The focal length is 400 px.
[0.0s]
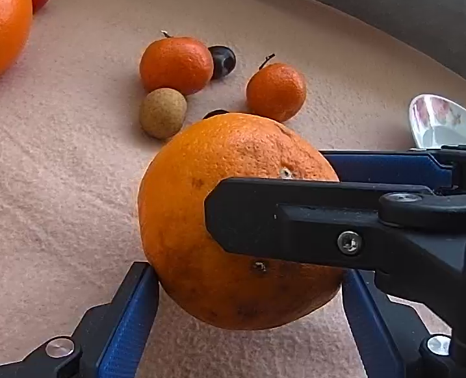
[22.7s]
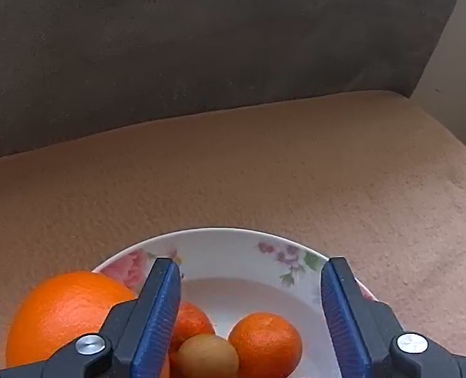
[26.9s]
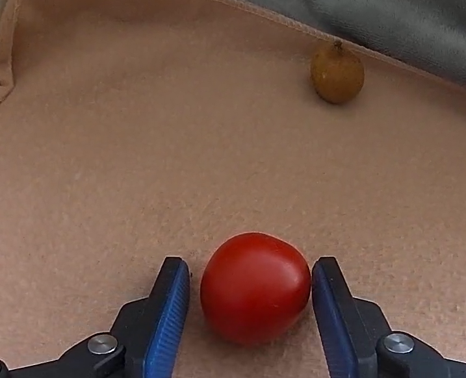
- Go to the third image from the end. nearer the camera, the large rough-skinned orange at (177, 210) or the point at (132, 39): The large rough-skinned orange at (177, 210)
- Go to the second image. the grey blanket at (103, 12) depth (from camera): 21.8 centimetres
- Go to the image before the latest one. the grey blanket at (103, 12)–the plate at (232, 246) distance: 16.0 centimetres
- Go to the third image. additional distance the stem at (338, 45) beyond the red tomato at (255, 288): 7.1 centimetres
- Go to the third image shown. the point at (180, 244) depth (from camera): 13.1 centimetres
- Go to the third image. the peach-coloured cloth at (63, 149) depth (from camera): 14.4 centimetres
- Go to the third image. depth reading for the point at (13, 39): 15.3 centimetres
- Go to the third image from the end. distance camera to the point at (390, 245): 6.8 centimetres
